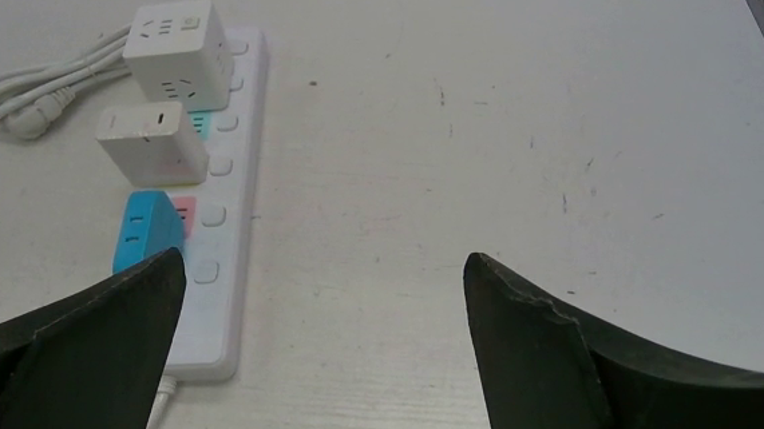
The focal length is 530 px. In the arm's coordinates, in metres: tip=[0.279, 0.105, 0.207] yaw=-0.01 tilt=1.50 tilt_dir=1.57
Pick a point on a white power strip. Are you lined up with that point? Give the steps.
White power strip: pixel (205, 346)
Spot straight below the gripper: (364, 423)
Offset right in the image ≈ -0.090 m
Offset up in the image ≈ 0.037 m
Image right, in the arm's axes = (cos(yaw), sin(yaw)) = (cos(-0.01), sin(-0.01)) = (1.000, -0.010)
Image up, in the arm's axes = (-sin(yaw), cos(yaw)) = (0.010, 1.000)
Move = offset right * image right + offset up * image up = -0.090 * (1.000, -0.010) + 0.037 * (0.010, 1.000) = (-0.090, 0.038) m
Goal = tip + move = (0.279, 0.105) + (-0.090, 0.038) = (0.189, 0.143) m
Distance to move = sqrt((-0.090)^2 + 0.038^2) = 0.098 m
Lined up (within 0.02 m)? 0.098 >= 0.02, so no
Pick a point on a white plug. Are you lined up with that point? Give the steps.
White plug: pixel (151, 142)
Spot straight below the gripper: (364, 423)
Offset right in the image ≈ -0.128 m
Offset up in the image ≈ 0.152 m
Image right, in the arm's axes = (cos(yaw), sin(yaw)) = (cos(-0.01), sin(-0.01)) = (1.000, -0.010)
Image up, in the arm's axes = (-sin(yaw), cos(yaw)) = (0.010, 1.000)
Move = offset right * image right + offset up * image up = -0.128 * (1.000, -0.010) + 0.152 * (0.010, 1.000) = (-0.126, 0.153) m
Goal = tip + move = (0.279, 0.105) + (-0.126, 0.153) = (0.153, 0.258) m
Distance to move = sqrt((-0.126)^2 + 0.153^2) = 0.198 m
Lined up (within 0.02 m)? 0.198 >= 0.02, so no
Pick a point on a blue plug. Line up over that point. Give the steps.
Blue plug: pixel (151, 226)
Spot straight below the gripper: (364, 423)
Offset right in the image ≈ -0.111 m
Offset up in the image ≈ 0.086 m
Image right, in the arm's axes = (cos(yaw), sin(yaw)) = (cos(-0.01), sin(-0.01)) = (1.000, -0.010)
Image up, in the arm's axes = (-sin(yaw), cos(yaw)) = (0.010, 1.000)
Move = offset right * image right + offset up * image up = -0.111 * (1.000, -0.010) + 0.086 * (0.010, 1.000) = (-0.110, 0.087) m
Goal = tip + move = (0.279, 0.105) + (-0.110, 0.087) = (0.169, 0.192) m
Distance to move = sqrt((-0.110)^2 + 0.087^2) = 0.140 m
Lined up to begin with (within 0.02 m)? 0.140 >= 0.02, so no
